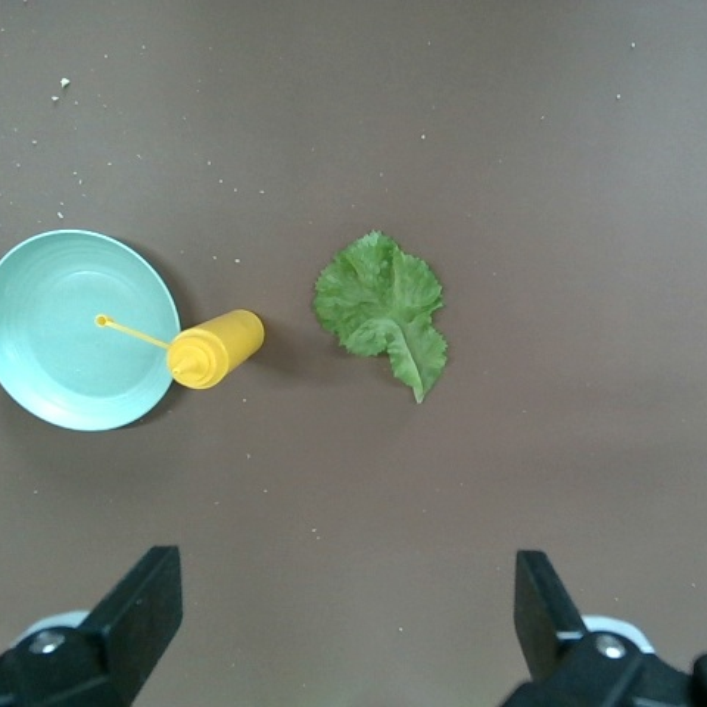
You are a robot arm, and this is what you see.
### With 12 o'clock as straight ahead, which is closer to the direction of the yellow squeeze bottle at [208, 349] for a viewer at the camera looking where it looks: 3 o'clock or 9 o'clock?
9 o'clock

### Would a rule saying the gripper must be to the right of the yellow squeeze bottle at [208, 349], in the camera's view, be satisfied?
Yes

